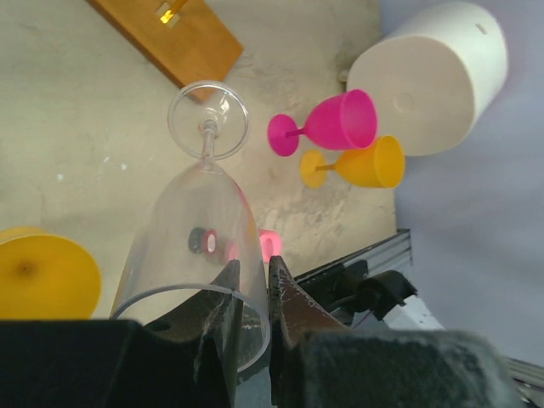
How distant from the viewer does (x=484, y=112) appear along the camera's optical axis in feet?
2.22

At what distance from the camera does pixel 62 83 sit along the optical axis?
1.233ft

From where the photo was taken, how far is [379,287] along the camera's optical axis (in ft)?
1.88

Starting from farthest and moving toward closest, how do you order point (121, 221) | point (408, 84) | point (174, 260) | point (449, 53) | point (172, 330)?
point (408, 84), point (449, 53), point (121, 221), point (174, 260), point (172, 330)

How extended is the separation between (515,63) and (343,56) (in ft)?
1.07

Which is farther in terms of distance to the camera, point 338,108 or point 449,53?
point 449,53

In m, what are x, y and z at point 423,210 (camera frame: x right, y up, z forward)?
(0.368, -0.009, 0.821)

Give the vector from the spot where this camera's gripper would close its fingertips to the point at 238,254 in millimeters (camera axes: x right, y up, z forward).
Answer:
(-6, 8, -28)

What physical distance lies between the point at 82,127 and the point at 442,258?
796 mm

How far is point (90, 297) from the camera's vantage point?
263 millimetres

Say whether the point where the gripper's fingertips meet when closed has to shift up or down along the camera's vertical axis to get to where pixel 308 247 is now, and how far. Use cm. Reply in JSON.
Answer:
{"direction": "down", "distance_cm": 5.4}

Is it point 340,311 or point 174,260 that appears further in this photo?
point 340,311

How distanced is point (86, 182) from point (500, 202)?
29.86 inches

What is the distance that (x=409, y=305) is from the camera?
1.834 feet

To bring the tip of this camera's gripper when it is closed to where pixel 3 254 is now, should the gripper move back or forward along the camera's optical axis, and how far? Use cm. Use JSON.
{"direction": "forward", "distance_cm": 14.8}

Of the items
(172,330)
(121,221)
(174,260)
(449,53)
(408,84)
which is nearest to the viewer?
(172,330)

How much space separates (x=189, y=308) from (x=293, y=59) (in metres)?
0.60

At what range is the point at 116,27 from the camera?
1.332ft

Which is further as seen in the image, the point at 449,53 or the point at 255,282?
the point at 449,53

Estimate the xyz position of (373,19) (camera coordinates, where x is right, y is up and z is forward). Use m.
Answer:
(0.226, 0.435, 0.759)

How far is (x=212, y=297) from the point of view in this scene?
94 mm

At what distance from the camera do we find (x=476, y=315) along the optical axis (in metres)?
0.77

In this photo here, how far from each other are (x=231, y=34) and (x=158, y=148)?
207mm

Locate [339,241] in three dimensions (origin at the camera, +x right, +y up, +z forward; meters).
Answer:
(0.133, -0.073, 0.697)

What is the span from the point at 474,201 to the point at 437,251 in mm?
155

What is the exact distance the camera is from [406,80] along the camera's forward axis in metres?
0.57

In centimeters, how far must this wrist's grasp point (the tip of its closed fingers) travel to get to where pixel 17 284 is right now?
28.4
